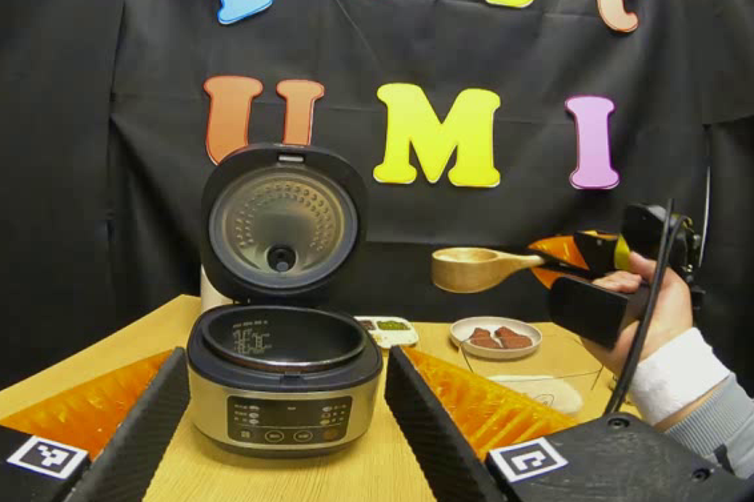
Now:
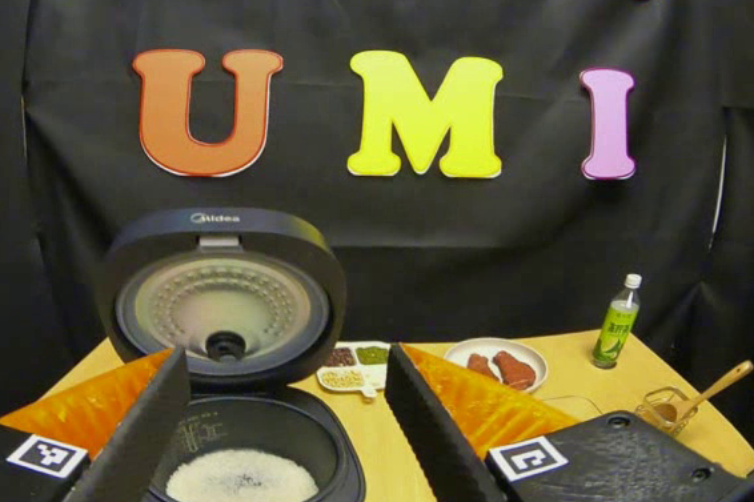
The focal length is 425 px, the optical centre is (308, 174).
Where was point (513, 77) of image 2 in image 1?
[509, 105]
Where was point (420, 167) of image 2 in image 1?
[432, 177]
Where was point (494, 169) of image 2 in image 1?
[494, 180]
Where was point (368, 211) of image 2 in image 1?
[389, 213]
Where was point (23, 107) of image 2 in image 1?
[108, 113]
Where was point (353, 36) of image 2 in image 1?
[380, 71]
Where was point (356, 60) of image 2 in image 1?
[382, 90]
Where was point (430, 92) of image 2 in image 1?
[441, 117]
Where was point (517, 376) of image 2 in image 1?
[517, 344]
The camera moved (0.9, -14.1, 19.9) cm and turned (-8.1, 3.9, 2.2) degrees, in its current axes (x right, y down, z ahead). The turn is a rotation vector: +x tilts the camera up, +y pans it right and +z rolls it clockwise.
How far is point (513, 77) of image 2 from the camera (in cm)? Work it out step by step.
Same point in image 1: (509, 105)
Lens distortion: too large to triangulate
Depth by eye ≈ 85.2 cm
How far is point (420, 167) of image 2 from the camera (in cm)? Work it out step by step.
Same point in image 1: (432, 177)
Lens distortion: small
With the camera's turn undone = (432, 177) rotated by (8.1, -3.9, -2.2) degrees = (401, 113)
Shift in y = 113 - 167 = -54 px
Pixels from centre = 113 - 174 = -61 px
Depth = (focal length · move down - pixels from centre · move ahead) / shift = (425 · (-14.1) - (-61) · 19.9) / (-54) = (-5992.5 - (-1213.9)) / (-54) = -4778.6 / (-54) = 88.5 cm
